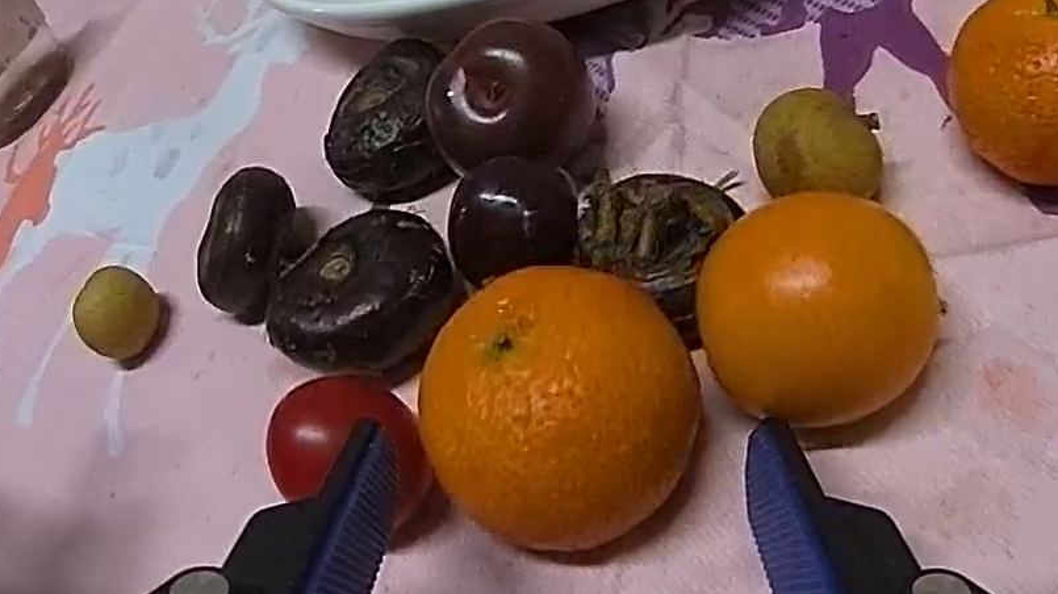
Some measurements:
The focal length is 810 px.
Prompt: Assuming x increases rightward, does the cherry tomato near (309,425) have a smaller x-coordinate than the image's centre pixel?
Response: Yes.

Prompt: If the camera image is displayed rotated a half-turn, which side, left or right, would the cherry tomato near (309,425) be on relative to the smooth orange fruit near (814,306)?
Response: Right.

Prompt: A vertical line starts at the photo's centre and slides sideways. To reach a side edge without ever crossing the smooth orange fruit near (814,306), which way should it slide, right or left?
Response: Left.

